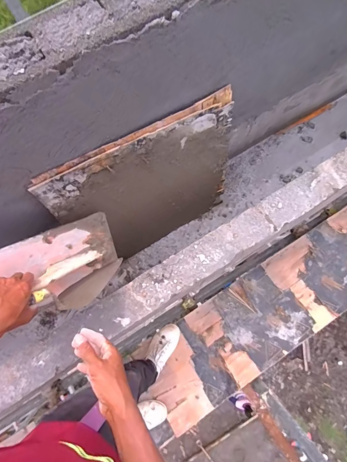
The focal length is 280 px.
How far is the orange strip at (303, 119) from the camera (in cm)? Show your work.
Endpoints: (278, 134), (333, 103)
True span: about 25.3 cm
Apparent span = sqrt((333 - 278)^2 + (134 - 103)^2) = 63 px
Depth = focal length * true span / apparent span = 280 * 25.3 / 63 = 112.4 cm
